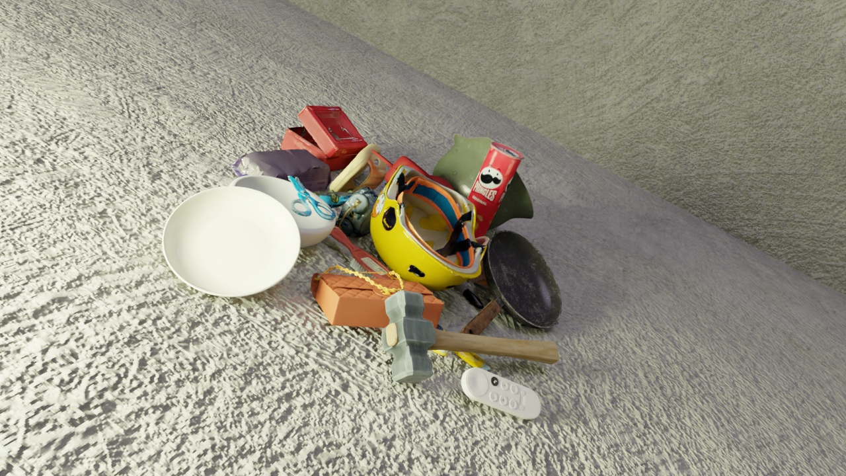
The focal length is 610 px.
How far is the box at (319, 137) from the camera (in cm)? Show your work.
Edges: (298, 114), (367, 144)
Actual size parallel to the image plane ≈ 17.2 cm
Size in the image = √((367 − 298)² + (144 − 114)²) = 75 px
Depth = focal length × actual size ÷ size in the image = 610 × 17.2 ÷ 75 = 139.9 cm
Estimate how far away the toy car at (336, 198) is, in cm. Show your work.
Edges: (315, 192), (352, 193)
Actual size parallel to the image plane ≈ 7.2 cm
Size in the image = √((352 − 315)² + (193 − 192)²) = 37 px
Depth = focal length × actual size ÷ size in the image = 610 × 7.2 ÷ 37 = 118.7 cm
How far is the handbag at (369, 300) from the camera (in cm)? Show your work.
Edges: (314, 299), (443, 302)
Actual size parallel to the image plane ≈ 19.3 cm
Size in the image = √((443 − 314)² + (302 − 299)²) = 129 px
Depth = focal length × actual size ÷ size in the image = 610 × 19.3 ÷ 129 = 91.3 cm
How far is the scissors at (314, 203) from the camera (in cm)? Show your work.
Edges: (288, 177), (334, 218)
Actual size parallel to the image plane ≈ 10.4 cm
Size in the image = √((334 − 288)² + (218 − 177)²) = 62 px
Depth = focal length × actual size ÷ size in the image = 610 × 10.4 ÷ 62 = 102.3 cm
